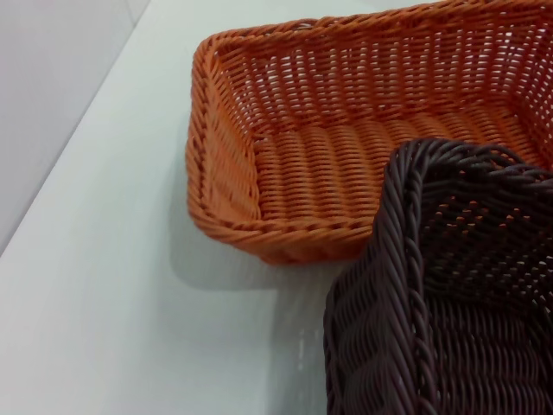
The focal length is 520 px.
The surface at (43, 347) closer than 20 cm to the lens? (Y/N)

N

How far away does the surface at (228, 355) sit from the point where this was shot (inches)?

15.6 in

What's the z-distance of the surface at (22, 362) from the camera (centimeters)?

41.2 cm

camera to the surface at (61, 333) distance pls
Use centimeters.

42.4 cm

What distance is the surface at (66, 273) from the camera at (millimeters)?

456 mm

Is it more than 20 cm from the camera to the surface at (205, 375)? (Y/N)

Y

